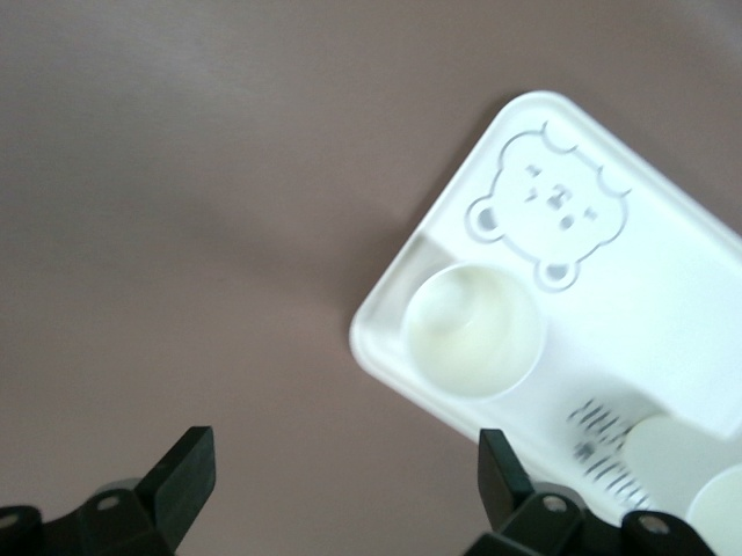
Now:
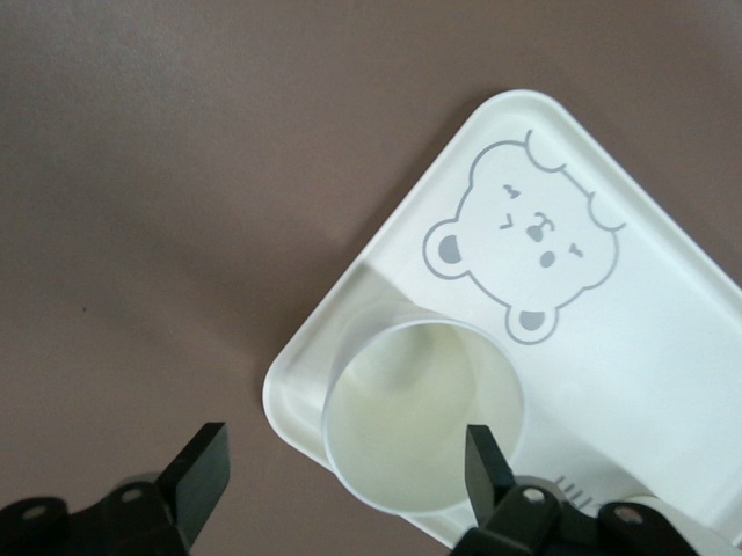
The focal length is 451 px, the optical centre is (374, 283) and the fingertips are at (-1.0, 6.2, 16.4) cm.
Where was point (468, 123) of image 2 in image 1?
[496, 121]
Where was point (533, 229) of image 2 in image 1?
[553, 200]
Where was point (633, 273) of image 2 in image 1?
[641, 230]
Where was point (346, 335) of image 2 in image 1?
[411, 290]
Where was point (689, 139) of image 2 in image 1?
[683, 117]
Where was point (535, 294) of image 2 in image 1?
[558, 251]
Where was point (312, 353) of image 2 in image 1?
[386, 305]
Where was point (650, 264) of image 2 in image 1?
[655, 221]
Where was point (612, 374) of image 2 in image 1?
[628, 314]
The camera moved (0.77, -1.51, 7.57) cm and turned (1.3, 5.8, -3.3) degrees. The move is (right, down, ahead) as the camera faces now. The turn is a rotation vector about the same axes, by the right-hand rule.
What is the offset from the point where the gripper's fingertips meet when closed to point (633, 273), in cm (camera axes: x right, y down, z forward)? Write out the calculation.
Same point in image 1: (641, 230)
Lens distortion: small
Without the rotation = (641, 230) rotated by (-1.3, -5.8, 3.3) degrees = (584, 256)
Disparity in x = 584 − 633 = -49 px
Pixels from centre = 584 − 374 = 210 px
Depth = (focal length × move right − pixels from centre × move ahead) / disparity = (451 × 0.77 − 210 × 7.57) / (-49) = (347.27 − 1589.7) / (-49) = -1242.43 / (-49) = 25.4 cm
Right of the camera ≈ 14.8 cm
Down from the camera ≈ -0.5 cm
Offset = (right, down, depth) − fingertips = (14.8, -0.5, 25.4) − (-1.0, 6.2, 16.4) = (15.8, -6.7, 9.0) cm
Between the fingers? no
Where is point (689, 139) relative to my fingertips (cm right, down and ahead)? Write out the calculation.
Same point in image 1: (683, 117)
Lens distortion: small
Without the rotation = (683, 117) rotated by (-1.3, -5.8, 3.3) degrees = (626, 154)
Disparity in x = 626 − 689 = -63 px
Pixels from centre = 626 − 374 = 252 px
Depth = (focal length × move right − pixels from centre × move ahead) / disparity = (451 × 0.77 − 252 × 7.57) / (-63) = (347.27 − 1907.64) / (-63) = -1560.37 / (-63) = 24.8 cm
Right of the camera ≈ 17.5 cm
Down from the camera ≈ -8.0 cm
Offset = (right, down, depth) − fingertips = (17.5, -8.0, 24.8) − (-1.0, 6.2, 16.4) = (18.5, -14.2, 8.4) cm
Between the fingers? no
